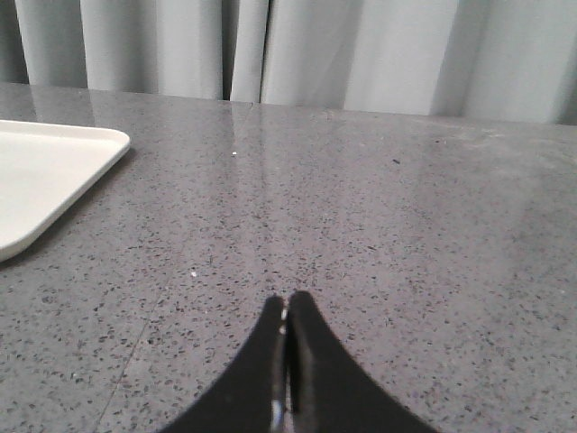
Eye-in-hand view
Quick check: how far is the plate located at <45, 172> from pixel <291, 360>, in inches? Straight line: 13.5 inches.
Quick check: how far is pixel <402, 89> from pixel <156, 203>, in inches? Straight line: 16.3 inches.
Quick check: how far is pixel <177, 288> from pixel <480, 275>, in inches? Straight line: 7.3 inches.
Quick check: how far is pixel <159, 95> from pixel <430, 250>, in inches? Straight line: 18.0 inches.
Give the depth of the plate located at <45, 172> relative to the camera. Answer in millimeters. The camera is 362 millimeters from the plate located at <45, 172>.
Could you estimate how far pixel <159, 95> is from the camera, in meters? Pixel <159, 95> sits about 0.619 meters away.
